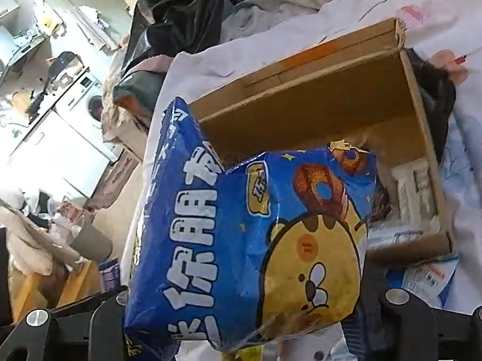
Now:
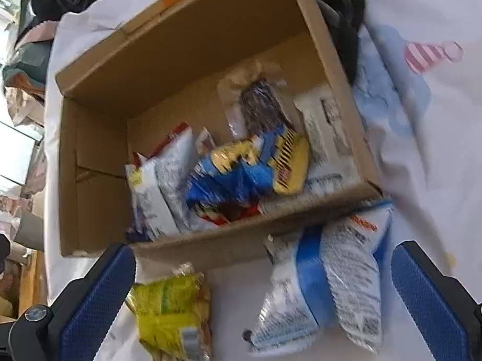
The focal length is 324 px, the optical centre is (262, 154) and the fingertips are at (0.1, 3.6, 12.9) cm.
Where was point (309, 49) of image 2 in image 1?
[410, 130]
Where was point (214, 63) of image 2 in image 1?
[324, 127]
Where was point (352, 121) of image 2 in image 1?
[441, 191]
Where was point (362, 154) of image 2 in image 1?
[445, 215]
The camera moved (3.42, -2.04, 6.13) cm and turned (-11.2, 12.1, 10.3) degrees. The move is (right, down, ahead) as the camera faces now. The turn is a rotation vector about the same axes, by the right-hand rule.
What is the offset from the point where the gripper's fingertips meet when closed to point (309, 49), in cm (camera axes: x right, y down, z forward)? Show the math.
Match in image 1: (410, 130)
Lens distortion: too large to triangulate
Estimated depth ≈ 29.6 cm
Right of the camera ≈ 4.4 cm
Down from the camera ≈ -10.1 cm
From the fingertips = (right, down, depth) - fingertips = (4.4, -10.1, 29.6) - (0.1, 3.6, 12.9) = (4.3, -13.7, 16.7) cm
If I closed now, would that point be between the fingertips? no
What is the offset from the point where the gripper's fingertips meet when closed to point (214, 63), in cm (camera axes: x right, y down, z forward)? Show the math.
Match in image 1: (324, 127)
Lens distortion: too large to triangulate
Estimated depth ≈ 32.4 cm
Right of the camera ≈ -5.0 cm
Down from the camera ≈ -9.5 cm
From the fingertips = (right, down, depth) - fingertips = (-5.0, -9.5, 32.4) - (0.1, 3.6, 12.9) = (-5.1, -13.1, 19.5) cm
If I closed now, would that point be between the fingertips? no
